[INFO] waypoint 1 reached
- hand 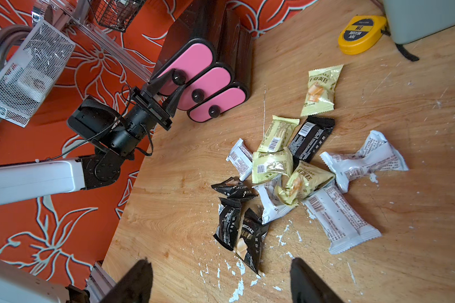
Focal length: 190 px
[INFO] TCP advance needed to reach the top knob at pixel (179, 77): 38.1 centimeters
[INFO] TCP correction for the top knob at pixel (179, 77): 9.1 centimeters to the left, then 5.7 centimeters up
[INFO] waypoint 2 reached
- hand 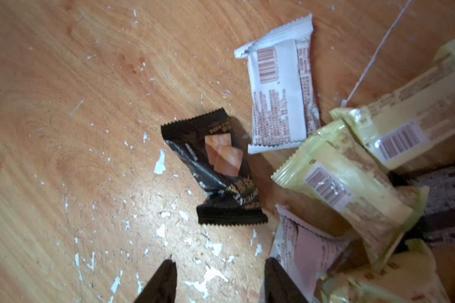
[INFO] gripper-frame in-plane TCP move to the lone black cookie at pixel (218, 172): 0.2 centimeters to the left, then 3.0 centimeters up
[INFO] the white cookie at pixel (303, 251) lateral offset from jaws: 5.0 centimeters to the right
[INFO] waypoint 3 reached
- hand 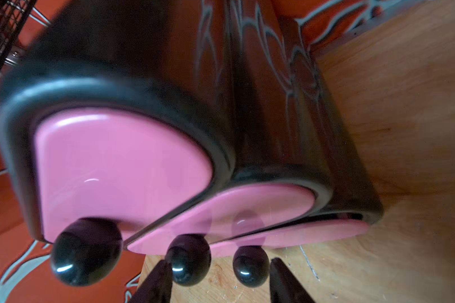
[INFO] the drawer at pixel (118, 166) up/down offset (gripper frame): 6.0 centimeters up
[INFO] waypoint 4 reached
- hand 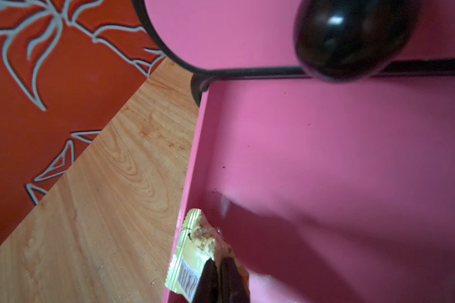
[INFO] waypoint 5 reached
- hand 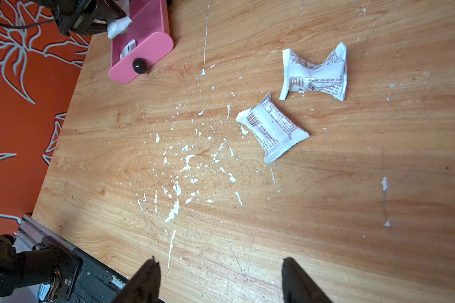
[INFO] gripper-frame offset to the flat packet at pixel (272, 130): 6.1 centimeters to the right, then 1.9 centimeters up, then 15.3 centimeters forward
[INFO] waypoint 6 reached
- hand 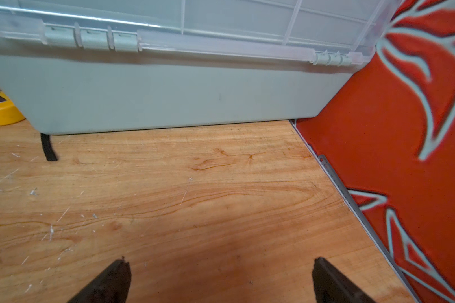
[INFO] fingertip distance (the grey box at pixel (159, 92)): 17.1 centimeters
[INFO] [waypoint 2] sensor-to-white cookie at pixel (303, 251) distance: 11.5 centimeters
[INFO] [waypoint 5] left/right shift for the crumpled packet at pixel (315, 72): 10.2 centimeters to the right
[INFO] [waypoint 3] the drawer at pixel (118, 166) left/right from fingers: 3.2 centimeters to the left
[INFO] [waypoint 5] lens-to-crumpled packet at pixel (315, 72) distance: 20.5 centimeters
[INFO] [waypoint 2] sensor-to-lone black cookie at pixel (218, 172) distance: 11.8 centimeters
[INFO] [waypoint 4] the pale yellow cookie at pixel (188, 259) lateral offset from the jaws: 1.8 centimeters to the left
